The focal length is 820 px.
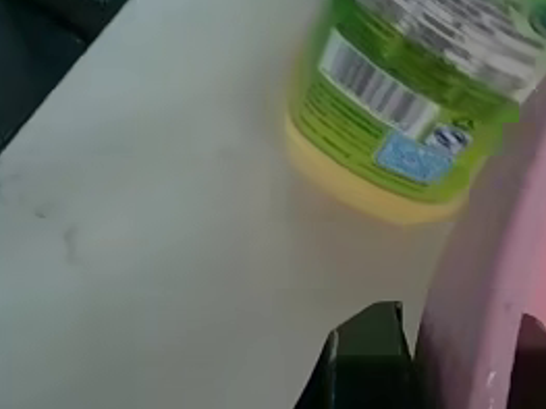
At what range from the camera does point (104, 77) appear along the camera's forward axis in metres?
0.239

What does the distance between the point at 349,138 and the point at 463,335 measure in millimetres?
133

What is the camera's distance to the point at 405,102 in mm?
176

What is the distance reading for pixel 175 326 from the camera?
0.715ft

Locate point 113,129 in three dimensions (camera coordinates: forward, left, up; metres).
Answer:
(0.234, 0.043, 0.020)

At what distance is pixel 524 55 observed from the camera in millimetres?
149

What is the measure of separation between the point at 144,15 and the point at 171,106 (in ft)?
0.099

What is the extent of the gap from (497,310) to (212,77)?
19.1 centimetres

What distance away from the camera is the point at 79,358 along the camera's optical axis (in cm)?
21.1

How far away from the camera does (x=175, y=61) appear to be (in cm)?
24.4

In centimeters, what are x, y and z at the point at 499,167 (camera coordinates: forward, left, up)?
(7.2, -2.0, 0.3)

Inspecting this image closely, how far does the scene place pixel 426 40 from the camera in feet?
0.518

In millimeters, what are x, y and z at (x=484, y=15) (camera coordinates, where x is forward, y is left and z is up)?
(145, -38, 34)

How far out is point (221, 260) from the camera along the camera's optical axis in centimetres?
22.6

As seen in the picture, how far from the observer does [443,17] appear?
0.492 ft

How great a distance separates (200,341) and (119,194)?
45 mm
